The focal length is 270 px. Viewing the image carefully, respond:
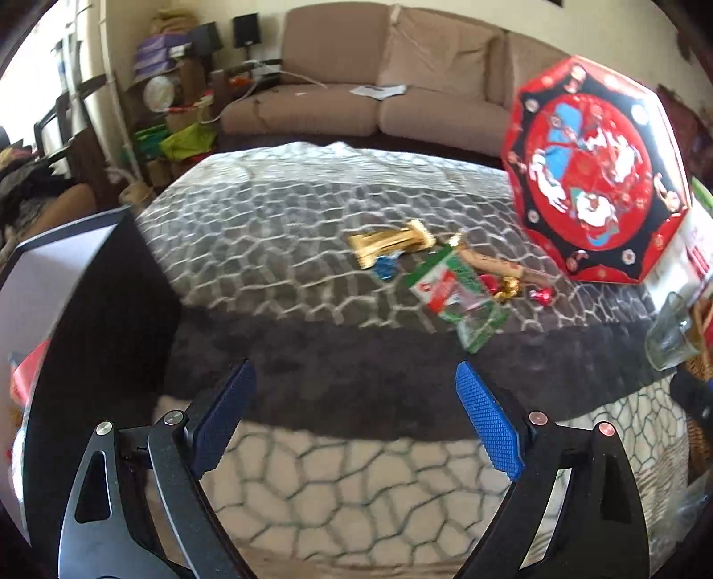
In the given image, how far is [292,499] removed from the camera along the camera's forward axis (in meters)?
0.137

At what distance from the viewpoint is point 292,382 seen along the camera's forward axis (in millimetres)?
195

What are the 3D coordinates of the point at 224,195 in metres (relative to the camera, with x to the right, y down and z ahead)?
(-0.197, -0.138, 0.369)

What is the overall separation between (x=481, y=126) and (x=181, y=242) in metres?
0.970

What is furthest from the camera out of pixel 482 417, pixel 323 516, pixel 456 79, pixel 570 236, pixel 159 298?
pixel 456 79

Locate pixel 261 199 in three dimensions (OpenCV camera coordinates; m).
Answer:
(-0.130, -0.123, 0.356)

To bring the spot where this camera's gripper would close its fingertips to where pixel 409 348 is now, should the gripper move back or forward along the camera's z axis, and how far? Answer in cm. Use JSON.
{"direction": "forward", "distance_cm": 8.5}

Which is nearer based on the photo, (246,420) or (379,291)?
(246,420)

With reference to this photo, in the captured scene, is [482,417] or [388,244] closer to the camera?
[482,417]

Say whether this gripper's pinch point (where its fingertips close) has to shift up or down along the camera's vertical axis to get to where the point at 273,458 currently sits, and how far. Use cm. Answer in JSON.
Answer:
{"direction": "down", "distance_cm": 8.2}

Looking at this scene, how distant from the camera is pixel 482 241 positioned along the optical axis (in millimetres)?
306

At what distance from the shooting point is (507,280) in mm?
249

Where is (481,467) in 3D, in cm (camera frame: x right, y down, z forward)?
(9.0, 12.9, 14.9)

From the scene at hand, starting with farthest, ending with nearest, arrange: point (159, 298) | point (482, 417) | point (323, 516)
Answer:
1. point (159, 298)
2. point (323, 516)
3. point (482, 417)

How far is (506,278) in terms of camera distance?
0.820ft

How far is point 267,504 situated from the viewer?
0.133 metres

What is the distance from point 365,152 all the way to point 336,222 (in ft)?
0.730

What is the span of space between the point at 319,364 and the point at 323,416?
1.64 inches

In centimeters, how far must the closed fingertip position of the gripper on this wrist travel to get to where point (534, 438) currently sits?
8.9

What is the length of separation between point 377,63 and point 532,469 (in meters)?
1.477

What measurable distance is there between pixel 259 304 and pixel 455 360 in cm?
17.8

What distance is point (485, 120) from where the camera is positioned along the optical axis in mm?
781

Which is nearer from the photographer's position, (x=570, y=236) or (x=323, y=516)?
(x=323, y=516)

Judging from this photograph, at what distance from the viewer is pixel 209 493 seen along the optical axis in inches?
5.15

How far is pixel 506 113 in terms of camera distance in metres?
0.886

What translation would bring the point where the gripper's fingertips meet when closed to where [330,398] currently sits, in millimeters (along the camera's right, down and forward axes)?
(-17, 46, 57)

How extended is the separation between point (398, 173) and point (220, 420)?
41.5 centimetres
